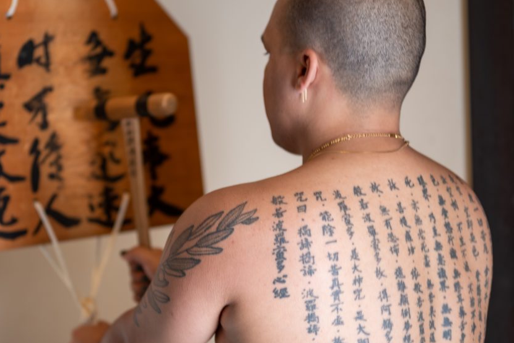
### What's the camera's distance to the gold chain necklace at column 355, row 137?
About 1.60 m.

### Quick one: depth of the wooden plaque at column 36, row 105?
About 1.94 m.

### If you stretched a string from the gold chain necklace at column 355, row 137 straight to the wooden plaque at column 36, row 105, how long would it be?
About 0.58 m.

### I'd like to know the distance between the spot at pixel column 188, row 314 and the spot at pixel column 373, row 227.
About 0.26 m.

